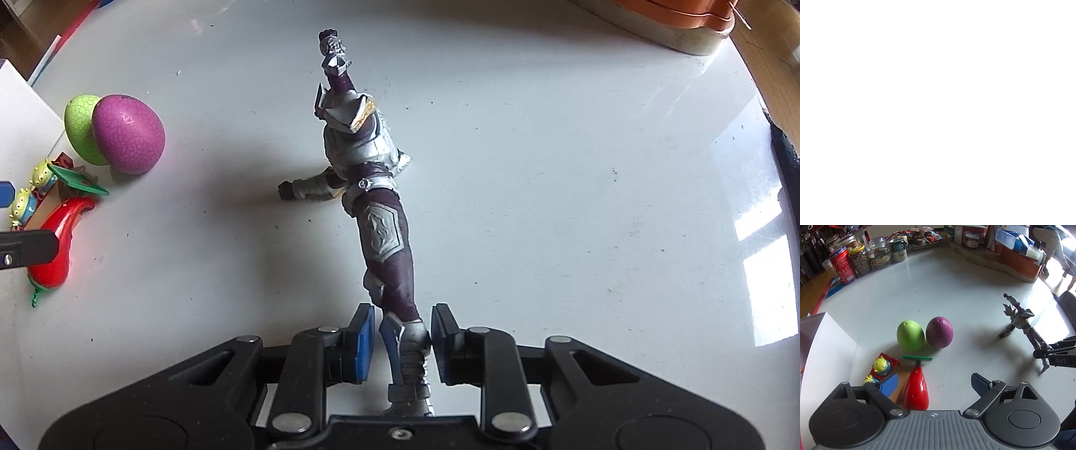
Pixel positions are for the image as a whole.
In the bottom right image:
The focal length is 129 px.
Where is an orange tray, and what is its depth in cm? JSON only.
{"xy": [1022, 264], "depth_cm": 28.1}
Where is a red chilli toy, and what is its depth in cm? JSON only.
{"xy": [915, 391], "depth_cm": 17.3}
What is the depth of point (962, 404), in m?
0.193
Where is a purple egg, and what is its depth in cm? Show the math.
Location: (939, 332)
Edges: (925, 332), (953, 332)
Size in the image = 953 - 925 = 28 px
Physical size ≈ 4.4 cm
Depth = focal length × physical size / size in the image = 129 × 4.4 / 28 = 20.3 cm
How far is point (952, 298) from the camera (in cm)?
29.9
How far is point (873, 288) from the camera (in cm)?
33.8
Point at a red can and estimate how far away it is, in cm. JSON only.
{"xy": [844, 266], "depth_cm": 30.3}
